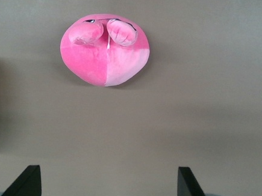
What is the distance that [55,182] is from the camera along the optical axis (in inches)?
25.36

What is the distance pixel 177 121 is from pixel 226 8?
11.85 inches

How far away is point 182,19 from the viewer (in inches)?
21.63

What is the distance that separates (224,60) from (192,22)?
12.5cm

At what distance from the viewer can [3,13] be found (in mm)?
536

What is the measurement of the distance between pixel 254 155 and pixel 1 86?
2.268 feet

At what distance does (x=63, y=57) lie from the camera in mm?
475

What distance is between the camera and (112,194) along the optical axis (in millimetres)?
657

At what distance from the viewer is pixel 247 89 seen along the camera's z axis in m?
0.59

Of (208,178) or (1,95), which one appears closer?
(1,95)

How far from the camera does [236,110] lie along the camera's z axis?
23.90 inches

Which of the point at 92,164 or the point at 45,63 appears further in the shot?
the point at 92,164

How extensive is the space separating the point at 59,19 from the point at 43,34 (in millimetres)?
55

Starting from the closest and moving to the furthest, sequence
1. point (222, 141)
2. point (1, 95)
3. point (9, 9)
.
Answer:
point (9, 9) < point (1, 95) < point (222, 141)

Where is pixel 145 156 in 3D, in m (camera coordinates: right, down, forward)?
(0.037, 0.155, 0.632)

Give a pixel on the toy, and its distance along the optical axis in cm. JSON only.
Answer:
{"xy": [104, 50], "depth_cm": 42.2}

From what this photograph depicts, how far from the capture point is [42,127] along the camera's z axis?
60.6cm

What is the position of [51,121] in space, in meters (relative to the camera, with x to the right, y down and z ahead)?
(-0.206, 0.060, 0.602)
